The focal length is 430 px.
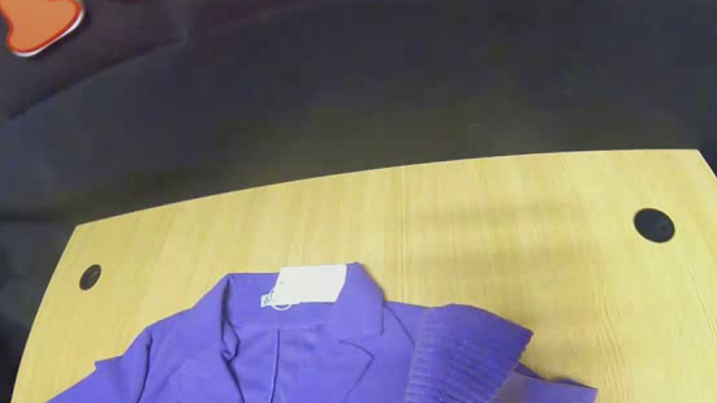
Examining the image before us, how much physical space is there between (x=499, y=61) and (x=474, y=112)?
0.090 metres

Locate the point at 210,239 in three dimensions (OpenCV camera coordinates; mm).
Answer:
(-213, 56, 575)

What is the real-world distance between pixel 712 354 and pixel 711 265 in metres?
0.126

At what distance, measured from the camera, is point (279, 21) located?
34.0 cm

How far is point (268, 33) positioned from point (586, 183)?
1.372 ft

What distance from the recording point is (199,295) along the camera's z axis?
50.4 cm

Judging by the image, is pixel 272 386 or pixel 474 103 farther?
pixel 474 103

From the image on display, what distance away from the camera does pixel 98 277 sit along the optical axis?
0.593m

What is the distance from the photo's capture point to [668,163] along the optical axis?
0.475 metres

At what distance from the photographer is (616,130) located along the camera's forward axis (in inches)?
18.28

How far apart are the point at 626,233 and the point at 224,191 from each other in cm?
55.8

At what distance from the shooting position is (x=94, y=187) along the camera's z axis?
0.579 m

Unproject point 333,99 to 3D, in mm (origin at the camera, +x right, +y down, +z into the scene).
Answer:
(-27, -126, 444)

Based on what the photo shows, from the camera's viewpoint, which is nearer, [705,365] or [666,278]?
[705,365]

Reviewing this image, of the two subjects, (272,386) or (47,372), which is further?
(47,372)

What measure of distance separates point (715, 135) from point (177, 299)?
77.9cm

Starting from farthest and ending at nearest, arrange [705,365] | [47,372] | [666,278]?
[47,372], [666,278], [705,365]

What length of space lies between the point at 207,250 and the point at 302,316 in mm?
211

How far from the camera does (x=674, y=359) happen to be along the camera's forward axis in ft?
0.961

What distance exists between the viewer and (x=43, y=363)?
1.595 feet

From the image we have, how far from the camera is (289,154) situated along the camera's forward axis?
542mm

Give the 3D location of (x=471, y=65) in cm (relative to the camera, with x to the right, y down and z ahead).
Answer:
(10.7, -15.7, 38.8)

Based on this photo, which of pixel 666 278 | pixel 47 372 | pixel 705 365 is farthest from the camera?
pixel 47 372
